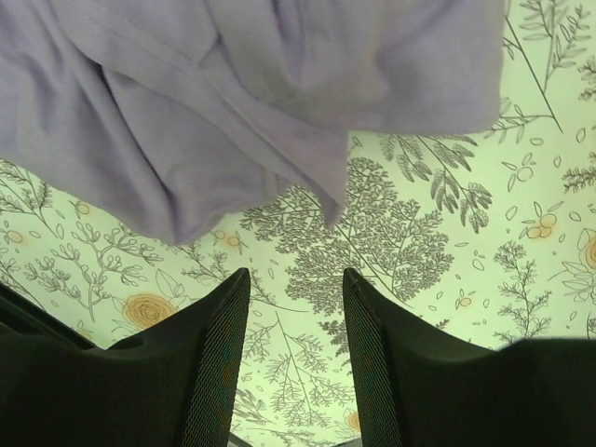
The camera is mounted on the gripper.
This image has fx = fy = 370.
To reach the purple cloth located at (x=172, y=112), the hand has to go left.
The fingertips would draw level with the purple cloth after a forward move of 0.068m.
